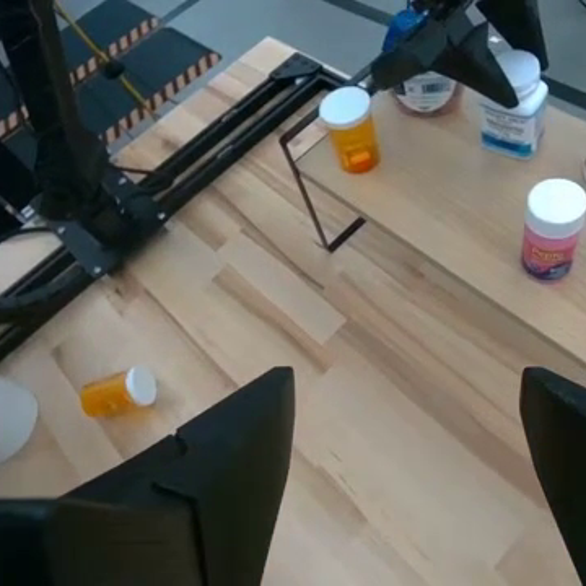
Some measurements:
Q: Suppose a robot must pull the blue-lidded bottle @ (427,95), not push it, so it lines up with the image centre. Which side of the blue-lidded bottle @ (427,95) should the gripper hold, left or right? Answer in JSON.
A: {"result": "left"}
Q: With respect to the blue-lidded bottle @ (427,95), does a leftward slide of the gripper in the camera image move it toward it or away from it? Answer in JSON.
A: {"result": "away from it"}
